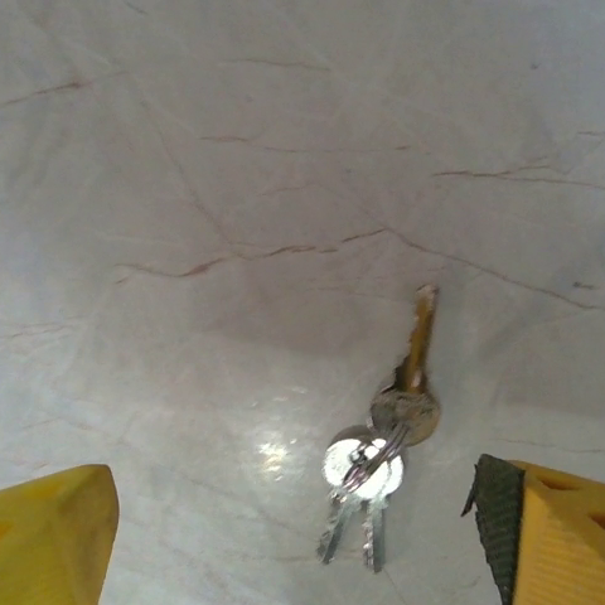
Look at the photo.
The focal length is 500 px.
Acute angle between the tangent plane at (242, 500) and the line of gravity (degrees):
90
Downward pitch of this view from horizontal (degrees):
72
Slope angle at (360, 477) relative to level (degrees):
6
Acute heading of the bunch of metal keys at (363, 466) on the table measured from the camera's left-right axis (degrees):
76
